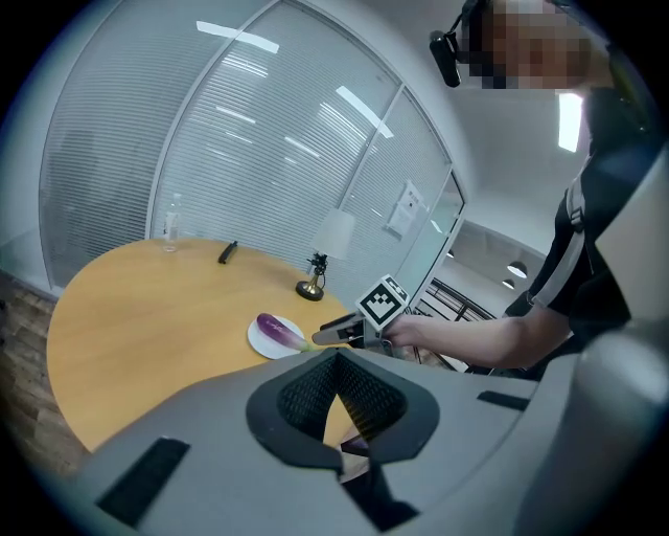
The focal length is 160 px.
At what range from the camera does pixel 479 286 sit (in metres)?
2.803

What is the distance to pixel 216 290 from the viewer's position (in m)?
0.446

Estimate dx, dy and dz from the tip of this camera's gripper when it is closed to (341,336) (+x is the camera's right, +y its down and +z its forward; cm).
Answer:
(0.5, 7.3, 17.8)

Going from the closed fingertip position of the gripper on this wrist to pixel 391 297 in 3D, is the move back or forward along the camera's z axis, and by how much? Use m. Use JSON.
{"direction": "forward", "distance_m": 0.143}

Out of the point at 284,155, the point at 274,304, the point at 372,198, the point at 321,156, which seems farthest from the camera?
the point at 372,198

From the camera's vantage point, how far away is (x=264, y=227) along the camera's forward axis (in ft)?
2.924

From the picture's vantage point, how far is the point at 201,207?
2.173 feet

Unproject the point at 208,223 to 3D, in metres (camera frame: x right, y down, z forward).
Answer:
(-0.691, -0.259, 0.715)

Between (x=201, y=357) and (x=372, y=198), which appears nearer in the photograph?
(x=201, y=357)

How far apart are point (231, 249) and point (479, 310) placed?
3.392 meters

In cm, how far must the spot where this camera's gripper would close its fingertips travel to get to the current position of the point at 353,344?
23.3

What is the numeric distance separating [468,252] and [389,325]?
13.614 feet

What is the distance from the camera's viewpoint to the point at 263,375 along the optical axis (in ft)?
0.215

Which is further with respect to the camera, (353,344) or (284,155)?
(284,155)

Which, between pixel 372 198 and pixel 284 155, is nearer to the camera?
pixel 284 155

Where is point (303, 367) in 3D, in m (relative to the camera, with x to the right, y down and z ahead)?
(-0.017, 0.054, 0.079)

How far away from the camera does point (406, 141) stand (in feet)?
3.443

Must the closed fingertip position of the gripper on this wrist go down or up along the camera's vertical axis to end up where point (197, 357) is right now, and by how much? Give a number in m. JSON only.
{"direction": "down", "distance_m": 0.127}

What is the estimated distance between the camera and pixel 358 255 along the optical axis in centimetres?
138.7

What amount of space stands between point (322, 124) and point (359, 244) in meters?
0.923

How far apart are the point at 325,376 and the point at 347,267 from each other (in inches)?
51.44

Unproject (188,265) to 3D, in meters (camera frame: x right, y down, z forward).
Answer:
(-0.547, -0.019, 0.468)

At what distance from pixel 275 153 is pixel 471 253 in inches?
164.93

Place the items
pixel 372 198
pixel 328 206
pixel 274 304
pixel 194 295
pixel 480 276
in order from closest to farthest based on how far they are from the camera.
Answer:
pixel 194 295 → pixel 274 304 → pixel 328 206 → pixel 372 198 → pixel 480 276

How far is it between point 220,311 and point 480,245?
4.274 meters

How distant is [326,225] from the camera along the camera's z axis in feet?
1.953

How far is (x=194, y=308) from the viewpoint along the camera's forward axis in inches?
13.42
